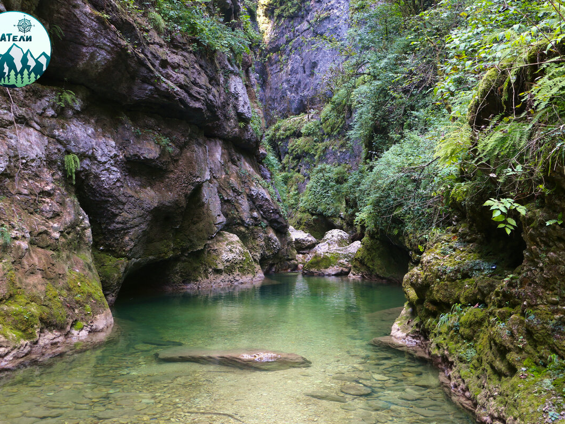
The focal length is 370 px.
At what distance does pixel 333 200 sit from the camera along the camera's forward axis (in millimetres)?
25712

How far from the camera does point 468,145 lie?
4846 millimetres

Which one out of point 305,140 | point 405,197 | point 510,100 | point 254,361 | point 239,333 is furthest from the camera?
point 305,140

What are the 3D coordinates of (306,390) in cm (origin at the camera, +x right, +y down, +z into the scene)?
(31, 232, 480)

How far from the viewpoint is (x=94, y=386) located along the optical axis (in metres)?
4.80

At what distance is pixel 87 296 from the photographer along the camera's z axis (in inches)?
305

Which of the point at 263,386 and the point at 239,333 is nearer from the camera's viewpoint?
the point at 263,386

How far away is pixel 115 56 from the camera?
9.93m

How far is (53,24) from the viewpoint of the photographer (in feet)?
28.4

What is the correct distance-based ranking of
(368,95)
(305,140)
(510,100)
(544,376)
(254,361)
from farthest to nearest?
1. (305,140)
2. (368,95)
3. (254,361)
4. (510,100)
5. (544,376)

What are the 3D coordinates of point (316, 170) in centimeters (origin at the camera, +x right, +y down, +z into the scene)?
(256, -309, 2751)

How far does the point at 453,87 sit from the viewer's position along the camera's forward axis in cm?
659

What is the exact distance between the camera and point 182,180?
14.0 meters

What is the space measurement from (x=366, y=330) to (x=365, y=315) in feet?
5.55

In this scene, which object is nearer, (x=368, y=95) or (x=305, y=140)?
(x=368, y=95)

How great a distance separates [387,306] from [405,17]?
14076 mm

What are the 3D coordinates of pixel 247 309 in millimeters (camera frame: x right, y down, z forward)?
(-1056, 2884, 10966)

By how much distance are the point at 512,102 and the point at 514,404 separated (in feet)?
10.7

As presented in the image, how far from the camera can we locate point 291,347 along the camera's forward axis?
6.92 meters

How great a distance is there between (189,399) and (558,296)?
13.5 feet

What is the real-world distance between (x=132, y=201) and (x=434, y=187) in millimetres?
8879

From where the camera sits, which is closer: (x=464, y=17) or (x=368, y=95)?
(x=464, y=17)

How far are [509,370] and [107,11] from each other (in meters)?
11.4
